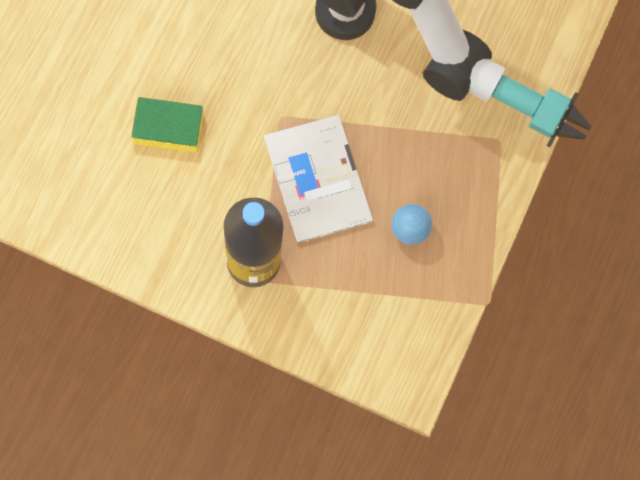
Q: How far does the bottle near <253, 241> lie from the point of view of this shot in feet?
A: 6.6 ft
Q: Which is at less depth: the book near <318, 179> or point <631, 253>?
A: The book near <318, 179>
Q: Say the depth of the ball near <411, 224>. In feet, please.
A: 7.3 ft
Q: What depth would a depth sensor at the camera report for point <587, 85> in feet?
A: 10.0 ft
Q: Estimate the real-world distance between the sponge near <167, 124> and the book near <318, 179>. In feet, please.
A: 0.9 ft
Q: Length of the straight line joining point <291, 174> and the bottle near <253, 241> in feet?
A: 1.0 ft
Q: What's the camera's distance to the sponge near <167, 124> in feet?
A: 7.5 ft
